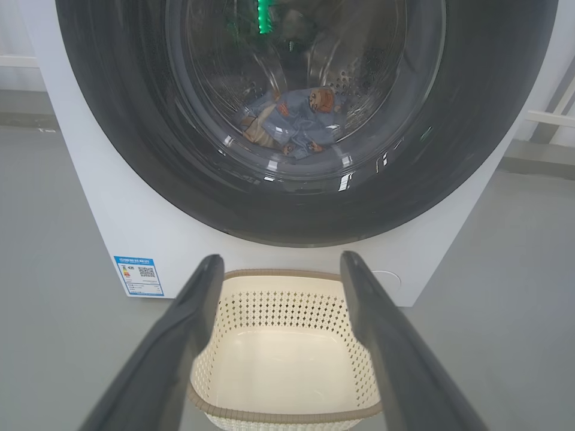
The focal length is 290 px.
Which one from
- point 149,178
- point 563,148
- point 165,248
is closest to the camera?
point 149,178

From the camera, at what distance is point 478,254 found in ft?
2.51

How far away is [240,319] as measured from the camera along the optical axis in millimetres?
530

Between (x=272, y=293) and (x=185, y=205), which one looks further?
(x=272, y=293)

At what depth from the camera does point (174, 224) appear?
0.45 metres

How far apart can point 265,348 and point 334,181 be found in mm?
330

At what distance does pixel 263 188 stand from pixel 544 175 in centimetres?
142.3

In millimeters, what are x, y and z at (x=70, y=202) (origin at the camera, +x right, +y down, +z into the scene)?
(-542, -32, 726)

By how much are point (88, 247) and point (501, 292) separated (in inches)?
37.23

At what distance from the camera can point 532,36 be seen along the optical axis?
0.26 m

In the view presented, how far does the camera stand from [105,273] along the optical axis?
60.5cm

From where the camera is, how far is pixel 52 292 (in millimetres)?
563

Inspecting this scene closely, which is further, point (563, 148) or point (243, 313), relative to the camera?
point (563, 148)

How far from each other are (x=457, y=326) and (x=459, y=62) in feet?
1.68

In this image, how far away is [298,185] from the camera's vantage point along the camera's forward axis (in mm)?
399

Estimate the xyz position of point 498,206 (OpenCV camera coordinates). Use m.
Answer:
(0.718, -0.029, 0.969)

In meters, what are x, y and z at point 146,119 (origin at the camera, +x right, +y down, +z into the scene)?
(-0.160, -0.109, 0.329)

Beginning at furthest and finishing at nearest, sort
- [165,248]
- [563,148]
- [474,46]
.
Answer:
[563,148]
[165,248]
[474,46]

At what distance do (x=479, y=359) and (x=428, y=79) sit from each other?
508 millimetres

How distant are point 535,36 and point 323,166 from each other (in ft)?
0.85

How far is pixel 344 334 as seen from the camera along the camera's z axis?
537 millimetres

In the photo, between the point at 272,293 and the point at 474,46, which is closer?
the point at 474,46

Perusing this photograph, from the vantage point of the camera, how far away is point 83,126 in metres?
0.35
